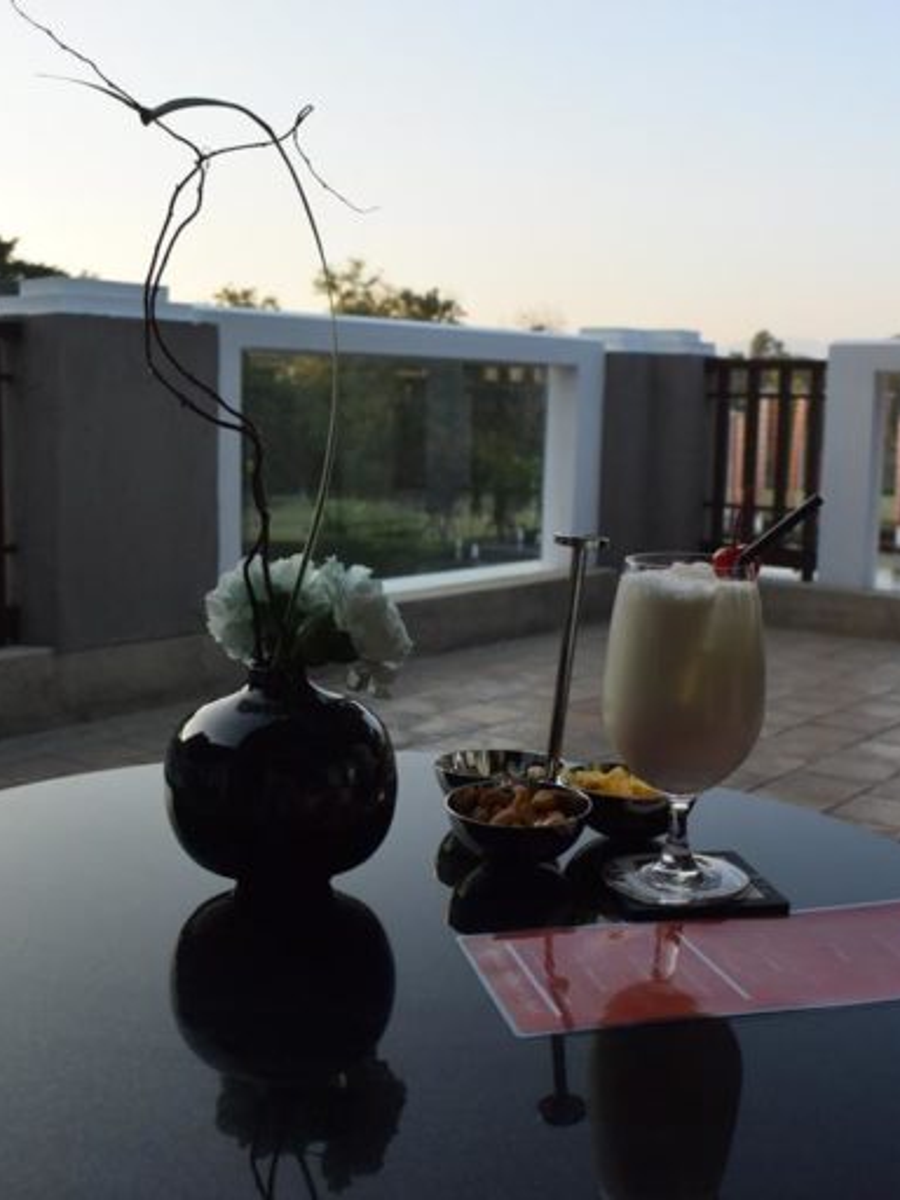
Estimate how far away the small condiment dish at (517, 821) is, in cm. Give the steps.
Endpoints: (444, 809), (590, 809)
Actual size ~ 8.6 cm
Size in the image = 590 - 444 = 146 px
Focal length ~ 1350 px
Depth = focal length * actual size / size in the image = 1350 * 8.6 / 146 = 79.5 cm
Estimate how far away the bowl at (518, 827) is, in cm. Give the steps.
Endpoints: (445, 812), (590, 812)
Actual size ~ 8.5 cm
Size in the image = 590 - 445 = 145 px
Depth = focal length * actual size / size in the image = 1350 * 8.5 / 145 = 79.1 cm
